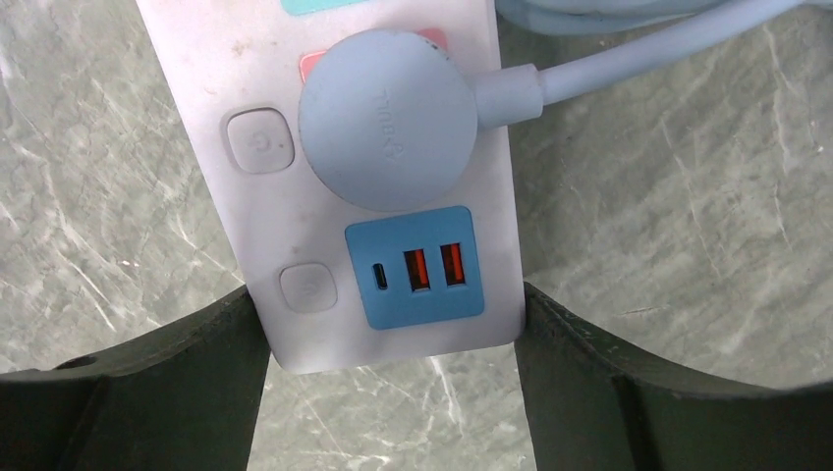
### Looking at this photo, what's the depth of the power strip at pixel (383, 285)?
A. 11 cm B. 20 cm
A.

